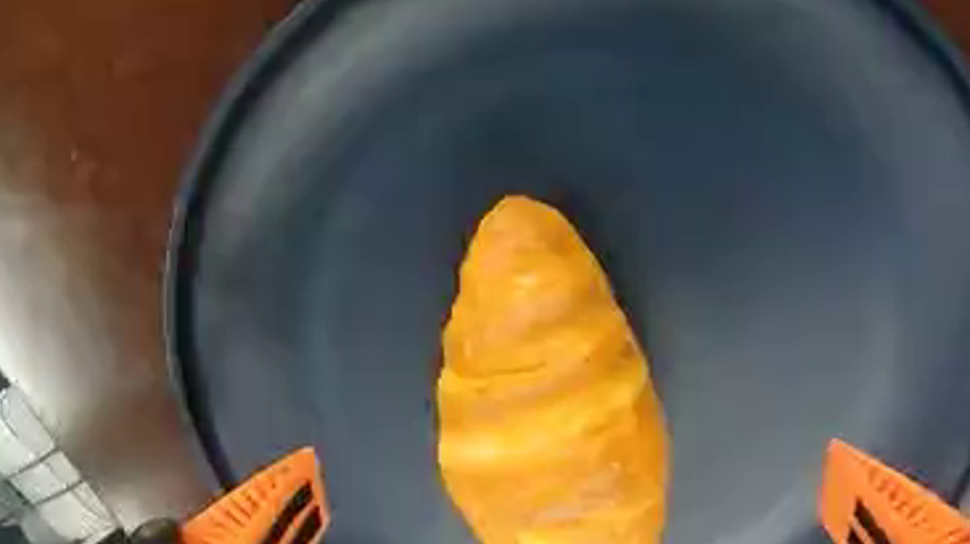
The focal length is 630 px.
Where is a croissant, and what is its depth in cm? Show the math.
Location: (553, 410)
Opposite edges: (437, 410), (662, 410)
Span in the image = 662 - 437 = 225 px
Actual span ≈ 6.3 cm
Distance = focal length · actual span / span in the image = 630 · 6.3 / 225 = 17.6 cm
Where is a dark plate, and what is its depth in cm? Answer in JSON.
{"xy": [812, 212], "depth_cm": 18.4}
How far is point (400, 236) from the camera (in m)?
0.185
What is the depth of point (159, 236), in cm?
18.8
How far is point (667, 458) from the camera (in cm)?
18.1
